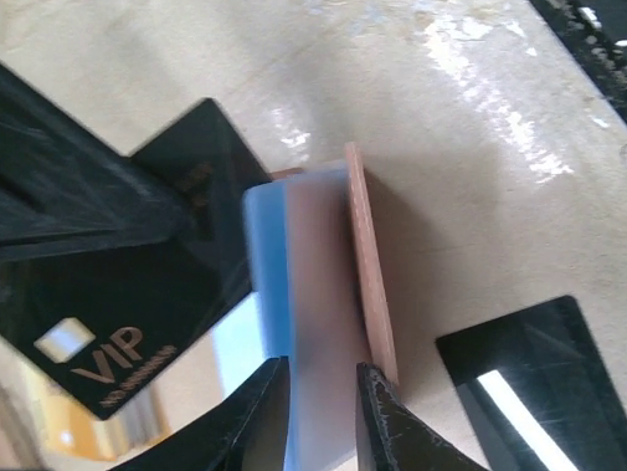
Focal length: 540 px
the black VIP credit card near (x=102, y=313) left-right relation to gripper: left
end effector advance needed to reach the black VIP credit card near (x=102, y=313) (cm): 1.2
